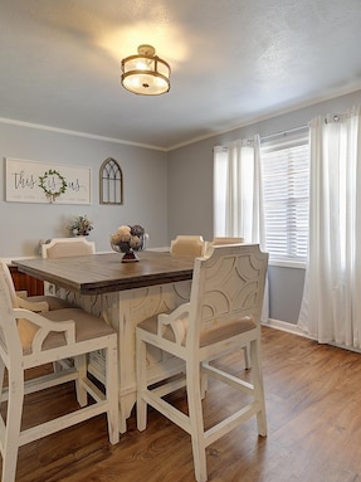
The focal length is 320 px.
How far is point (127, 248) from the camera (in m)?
2.31
